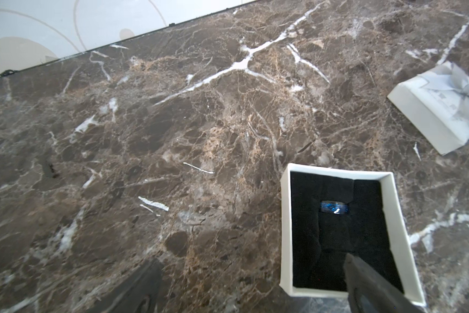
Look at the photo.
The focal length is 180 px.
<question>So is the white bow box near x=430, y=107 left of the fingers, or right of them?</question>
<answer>Right</answer>
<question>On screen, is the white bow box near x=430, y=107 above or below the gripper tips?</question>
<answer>Above</answer>
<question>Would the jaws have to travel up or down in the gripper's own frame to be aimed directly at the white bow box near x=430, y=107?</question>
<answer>Up</answer>
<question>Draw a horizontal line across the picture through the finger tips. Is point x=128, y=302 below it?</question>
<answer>Yes</answer>
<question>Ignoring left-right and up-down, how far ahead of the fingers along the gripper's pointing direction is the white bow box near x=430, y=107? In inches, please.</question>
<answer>4.4 inches</answer>
